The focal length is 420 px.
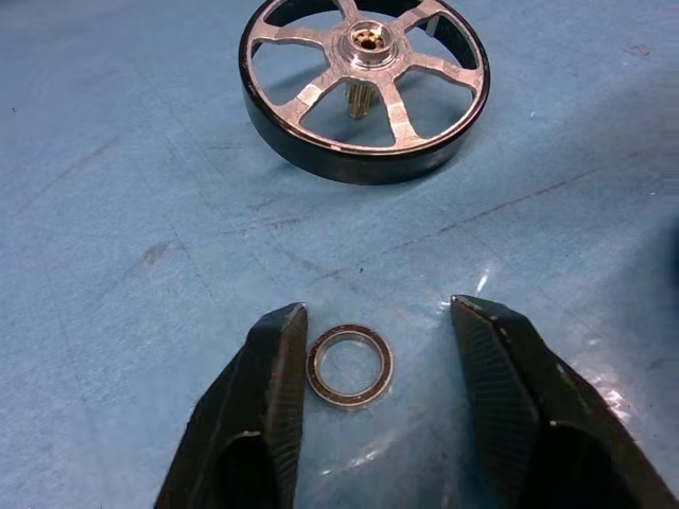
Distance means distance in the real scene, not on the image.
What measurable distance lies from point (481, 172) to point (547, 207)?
23 mm

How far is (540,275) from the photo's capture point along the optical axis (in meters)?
0.11

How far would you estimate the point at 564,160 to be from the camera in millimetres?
136

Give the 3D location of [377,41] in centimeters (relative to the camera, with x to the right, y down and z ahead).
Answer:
(1.2, -7.0, 13.5)

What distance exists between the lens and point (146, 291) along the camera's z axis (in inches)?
4.72

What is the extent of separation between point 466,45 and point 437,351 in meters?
0.11

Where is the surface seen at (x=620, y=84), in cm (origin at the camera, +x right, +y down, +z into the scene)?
(10.5, -6.6, 15.5)

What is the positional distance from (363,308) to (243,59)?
0.286 ft

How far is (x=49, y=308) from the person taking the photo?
0.12 m

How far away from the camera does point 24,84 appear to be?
0.20m

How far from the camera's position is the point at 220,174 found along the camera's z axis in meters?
0.15

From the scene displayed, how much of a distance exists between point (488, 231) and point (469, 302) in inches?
1.03

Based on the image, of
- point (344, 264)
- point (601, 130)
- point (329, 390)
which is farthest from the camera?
point (601, 130)

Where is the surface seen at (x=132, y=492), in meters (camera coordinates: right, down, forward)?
(-0.044, 0.050, 0.088)

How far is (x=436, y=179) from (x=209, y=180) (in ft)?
0.25

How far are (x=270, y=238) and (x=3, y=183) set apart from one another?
0.11 meters

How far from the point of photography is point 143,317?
11.5 centimetres

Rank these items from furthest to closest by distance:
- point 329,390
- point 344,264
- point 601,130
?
point 601,130
point 344,264
point 329,390

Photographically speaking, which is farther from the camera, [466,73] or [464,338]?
[466,73]

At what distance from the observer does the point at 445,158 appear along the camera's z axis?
135 millimetres

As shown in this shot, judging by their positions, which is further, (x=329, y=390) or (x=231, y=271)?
(x=231, y=271)

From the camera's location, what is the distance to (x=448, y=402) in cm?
9.5

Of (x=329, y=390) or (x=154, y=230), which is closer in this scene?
(x=329, y=390)
